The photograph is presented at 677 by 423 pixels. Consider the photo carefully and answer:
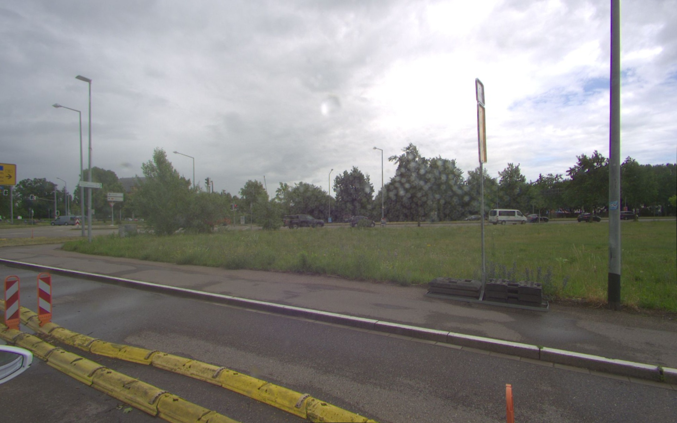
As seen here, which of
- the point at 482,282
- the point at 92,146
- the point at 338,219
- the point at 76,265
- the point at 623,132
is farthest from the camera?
the point at 338,219

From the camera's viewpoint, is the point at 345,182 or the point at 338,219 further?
the point at 338,219

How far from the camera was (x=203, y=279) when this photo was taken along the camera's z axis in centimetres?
821

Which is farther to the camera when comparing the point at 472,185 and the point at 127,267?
the point at 472,185

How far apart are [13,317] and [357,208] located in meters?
62.4

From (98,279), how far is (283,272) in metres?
4.85

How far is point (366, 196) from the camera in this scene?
6915cm

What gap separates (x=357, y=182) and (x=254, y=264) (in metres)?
58.2

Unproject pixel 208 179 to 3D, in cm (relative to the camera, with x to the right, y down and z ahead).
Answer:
(-1597, -449, 4255)

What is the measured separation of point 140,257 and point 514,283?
11.7 metres

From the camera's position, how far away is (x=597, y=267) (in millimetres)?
9019

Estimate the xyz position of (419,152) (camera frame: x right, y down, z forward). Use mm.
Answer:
(10390, -8037, 44510)

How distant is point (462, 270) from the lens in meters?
8.43

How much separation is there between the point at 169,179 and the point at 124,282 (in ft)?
60.1

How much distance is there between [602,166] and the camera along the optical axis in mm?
51414

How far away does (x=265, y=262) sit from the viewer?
9494mm

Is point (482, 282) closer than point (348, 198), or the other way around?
point (482, 282)

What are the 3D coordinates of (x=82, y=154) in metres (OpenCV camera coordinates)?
(-20.16, -4.84, 27.24)

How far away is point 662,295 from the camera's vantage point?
581 centimetres

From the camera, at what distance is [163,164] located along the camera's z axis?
24.7 metres

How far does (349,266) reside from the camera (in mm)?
8599

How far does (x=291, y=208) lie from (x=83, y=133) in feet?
163

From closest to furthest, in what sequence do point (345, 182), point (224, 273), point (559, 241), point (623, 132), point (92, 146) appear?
point (623, 132), point (224, 273), point (92, 146), point (559, 241), point (345, 182)
